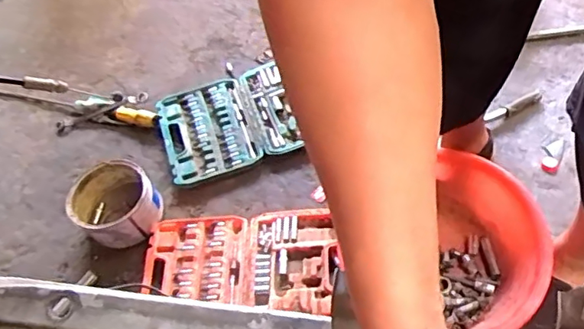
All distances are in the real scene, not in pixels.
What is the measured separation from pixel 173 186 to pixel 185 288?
0.248 metres

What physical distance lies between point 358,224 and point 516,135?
95.6 cm

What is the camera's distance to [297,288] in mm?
1012

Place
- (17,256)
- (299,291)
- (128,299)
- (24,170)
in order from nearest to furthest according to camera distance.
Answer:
(128,299) → (299,291) → (17,256) → (24,170)

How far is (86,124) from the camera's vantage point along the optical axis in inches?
51.67

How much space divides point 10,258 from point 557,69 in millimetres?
1243

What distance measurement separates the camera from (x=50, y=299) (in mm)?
518

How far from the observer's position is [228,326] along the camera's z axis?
0.484 metres

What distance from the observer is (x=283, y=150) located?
46.96 inches

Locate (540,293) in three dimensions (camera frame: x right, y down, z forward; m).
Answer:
(0.409, 0.212, 0.848)

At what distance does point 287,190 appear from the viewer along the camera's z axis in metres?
1.144

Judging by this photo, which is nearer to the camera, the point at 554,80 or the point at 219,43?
the point at 554,80

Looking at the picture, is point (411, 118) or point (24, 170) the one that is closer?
point (411, 118)

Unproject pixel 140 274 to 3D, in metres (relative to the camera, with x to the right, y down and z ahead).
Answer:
(-0.286, 0.211, 1.069)

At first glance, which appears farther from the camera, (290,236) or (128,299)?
(290,236)

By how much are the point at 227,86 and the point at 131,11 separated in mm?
434

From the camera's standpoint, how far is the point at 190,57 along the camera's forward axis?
140.4 centimetres

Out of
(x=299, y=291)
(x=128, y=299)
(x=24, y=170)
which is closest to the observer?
(x=128, y=299)

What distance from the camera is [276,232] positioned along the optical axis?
1.080 m

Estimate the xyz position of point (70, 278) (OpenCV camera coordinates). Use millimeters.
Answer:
(-435, 227, 1128)

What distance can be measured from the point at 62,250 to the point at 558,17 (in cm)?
129.4

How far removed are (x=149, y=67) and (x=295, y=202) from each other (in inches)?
21.51

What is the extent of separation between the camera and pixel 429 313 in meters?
0.321
